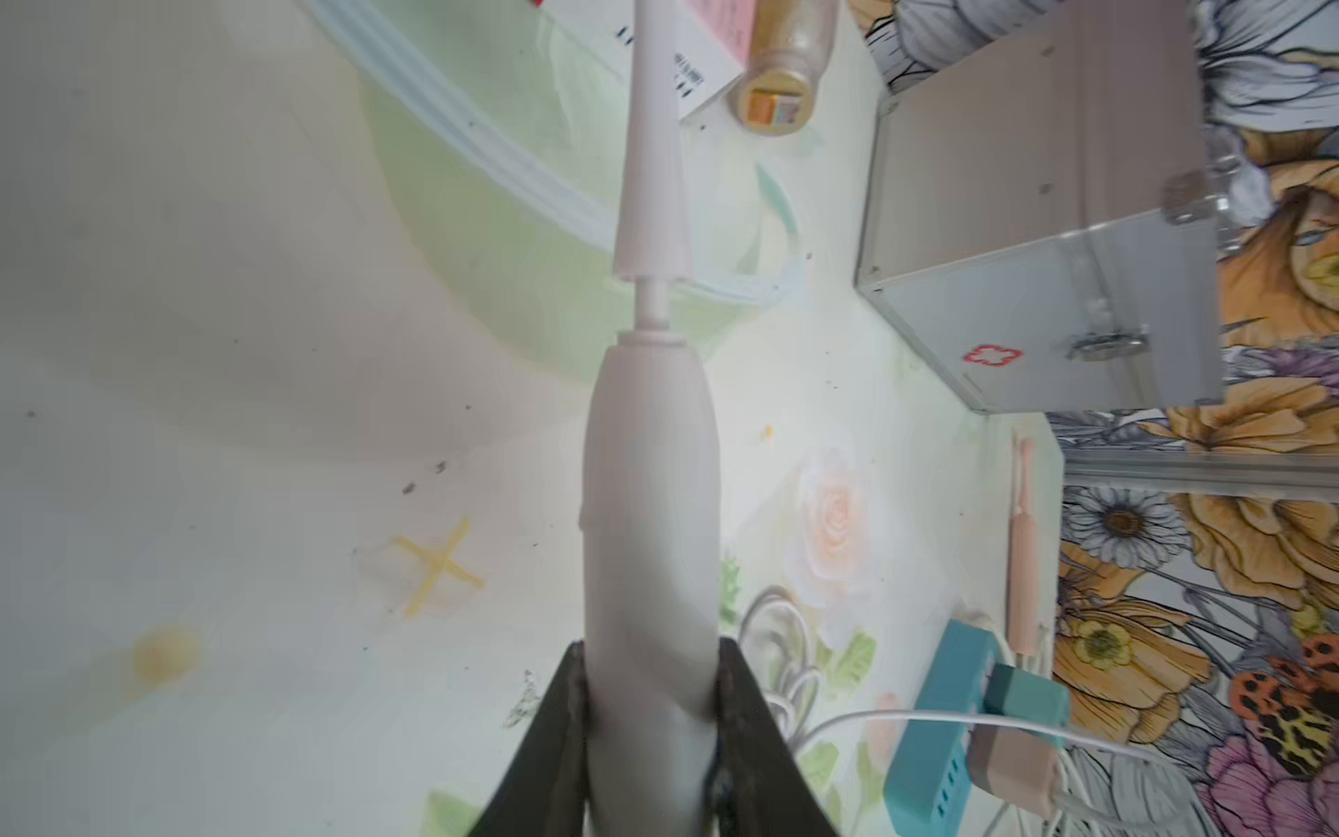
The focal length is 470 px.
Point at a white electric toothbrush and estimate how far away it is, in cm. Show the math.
Position in the image: (671, 440)
Opposite edges: (588, 418), (714, 418)
Apparent size = 714 - 588 = 126 px
Physical size ≈ 2.1 cm
Distance = focal length × physical size / apparent size = 470 × 2.1 / 126 = 7.8 cm
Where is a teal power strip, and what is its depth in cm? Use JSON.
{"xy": [927, 786], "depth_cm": 32.0}
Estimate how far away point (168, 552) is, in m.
0.117
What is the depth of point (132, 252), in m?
0.115
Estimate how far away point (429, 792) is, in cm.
15.0
